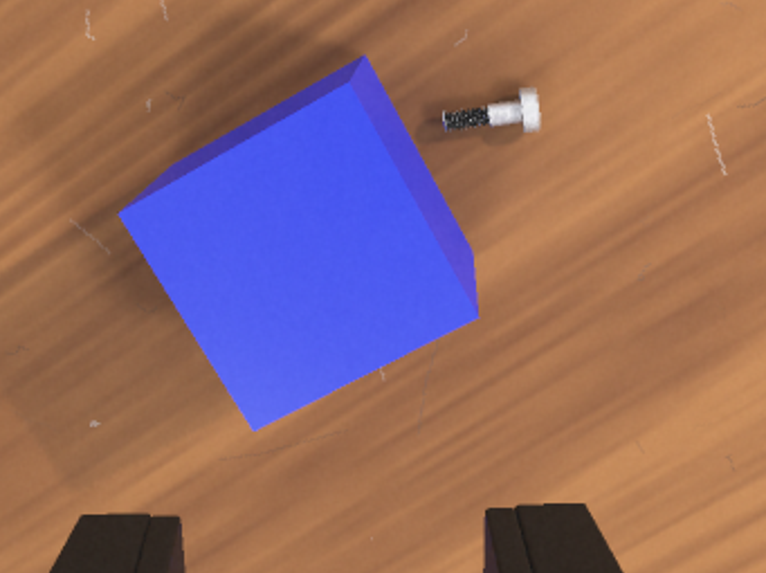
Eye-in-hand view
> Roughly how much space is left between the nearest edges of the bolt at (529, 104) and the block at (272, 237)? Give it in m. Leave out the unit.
0.008
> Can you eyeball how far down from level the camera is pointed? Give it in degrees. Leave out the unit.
74
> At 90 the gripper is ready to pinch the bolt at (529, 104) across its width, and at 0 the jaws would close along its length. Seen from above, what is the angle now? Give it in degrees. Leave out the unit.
7
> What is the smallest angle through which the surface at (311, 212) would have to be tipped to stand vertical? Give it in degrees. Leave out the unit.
90
